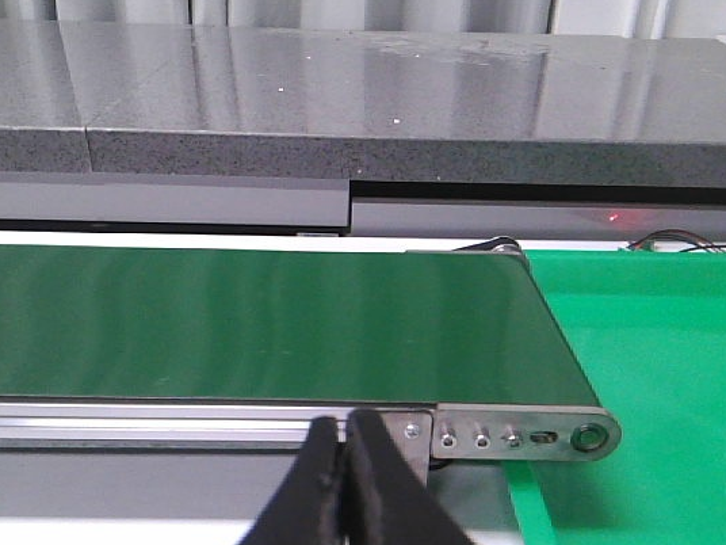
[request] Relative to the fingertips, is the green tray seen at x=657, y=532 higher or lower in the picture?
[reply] The green tray seen at x=657, y=532 is lower in the picture.
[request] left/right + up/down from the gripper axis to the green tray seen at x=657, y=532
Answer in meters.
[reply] The gripper should go 0.146 m right and 0.151 m down.
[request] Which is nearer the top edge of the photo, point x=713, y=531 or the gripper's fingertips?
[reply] The gripper's fingertips are closer to the top edge than point x=713, y=531.
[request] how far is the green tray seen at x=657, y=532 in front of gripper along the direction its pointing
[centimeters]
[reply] Still 16.0 cm.
